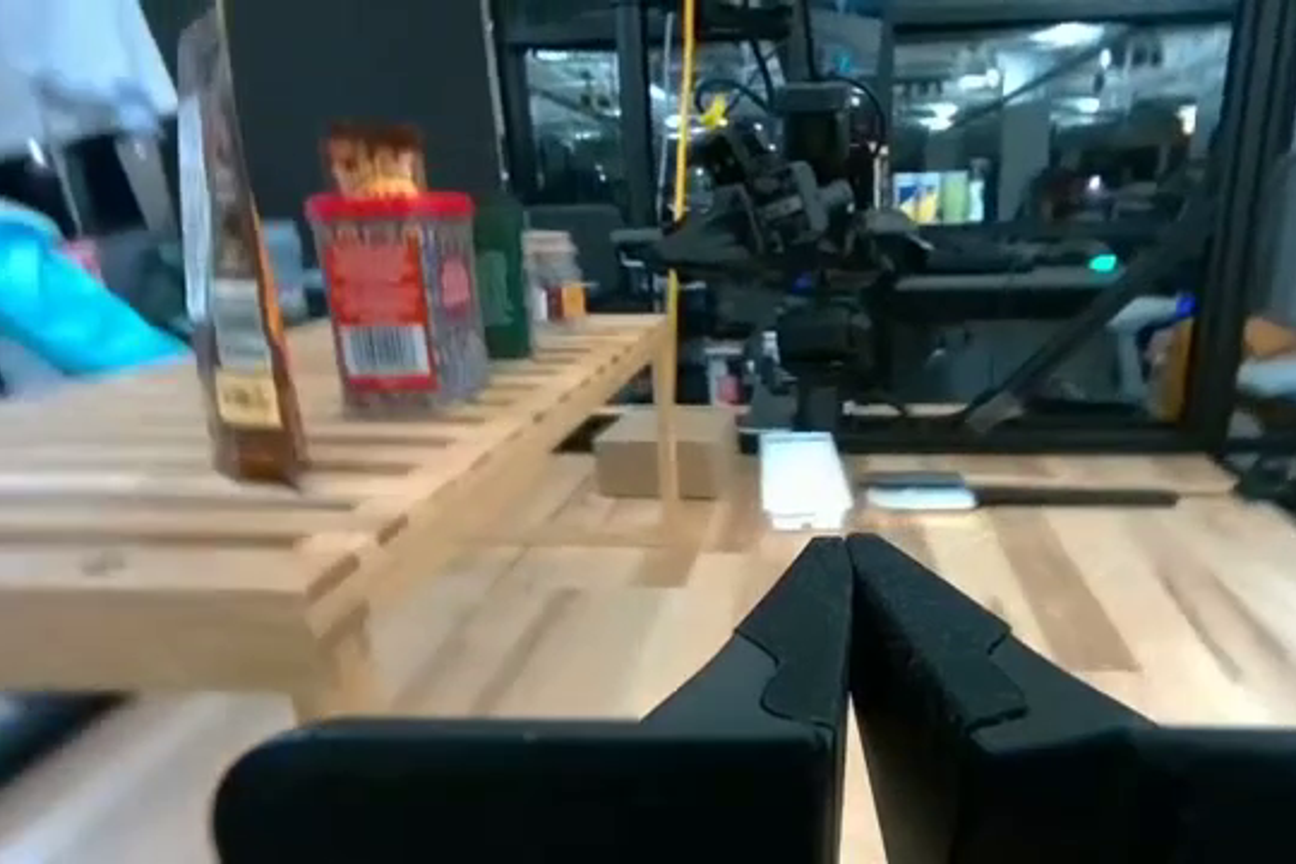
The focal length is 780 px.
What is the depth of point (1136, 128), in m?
3.677
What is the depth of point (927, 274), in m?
1.185
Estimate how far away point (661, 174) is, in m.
1.235
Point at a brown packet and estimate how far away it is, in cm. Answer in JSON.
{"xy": [373, 154], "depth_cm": 46.0}
